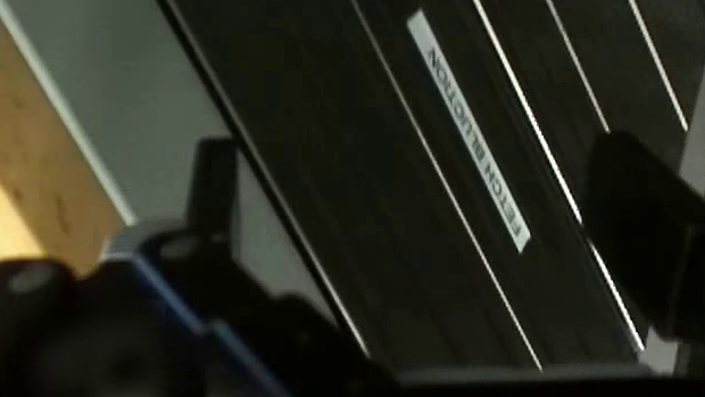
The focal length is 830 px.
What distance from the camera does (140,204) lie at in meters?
0.15

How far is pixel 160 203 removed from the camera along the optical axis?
0.16 m

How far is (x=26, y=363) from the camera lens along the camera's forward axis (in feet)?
0.33

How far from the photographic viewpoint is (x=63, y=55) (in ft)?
0.49

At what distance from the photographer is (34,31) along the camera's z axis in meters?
0.14

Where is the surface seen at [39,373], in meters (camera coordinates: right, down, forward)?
(-0.039, 0.022, 0.103)

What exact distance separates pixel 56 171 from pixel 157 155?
2.4cm

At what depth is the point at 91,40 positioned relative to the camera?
0.16 metres

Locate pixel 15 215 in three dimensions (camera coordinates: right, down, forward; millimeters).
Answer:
(-57, 3, 137)

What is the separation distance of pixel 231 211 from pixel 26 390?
4.5 cm

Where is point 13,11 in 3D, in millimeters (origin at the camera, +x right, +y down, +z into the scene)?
(-60, -33, 142)

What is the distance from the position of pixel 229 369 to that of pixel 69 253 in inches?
2.37

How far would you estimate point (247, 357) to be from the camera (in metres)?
0.09

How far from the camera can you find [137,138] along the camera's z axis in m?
0.16

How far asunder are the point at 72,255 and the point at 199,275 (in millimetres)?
41

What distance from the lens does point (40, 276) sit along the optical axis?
110mm
